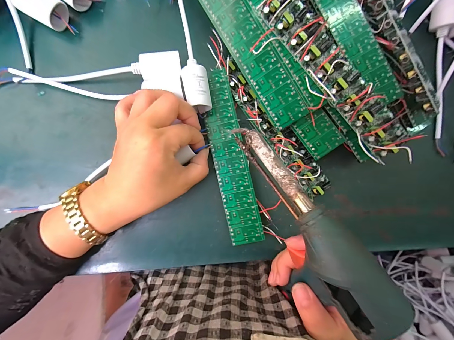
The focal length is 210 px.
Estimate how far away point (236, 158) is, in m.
0.23
